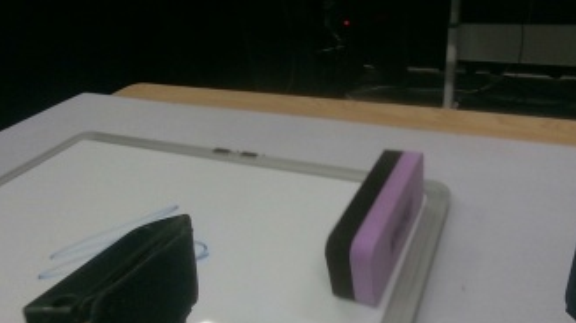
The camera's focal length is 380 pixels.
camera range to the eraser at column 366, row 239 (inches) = 8.2
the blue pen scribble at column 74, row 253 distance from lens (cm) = 29.9
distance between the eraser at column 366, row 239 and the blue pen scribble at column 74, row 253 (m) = 0.242
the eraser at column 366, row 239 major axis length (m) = 0.108
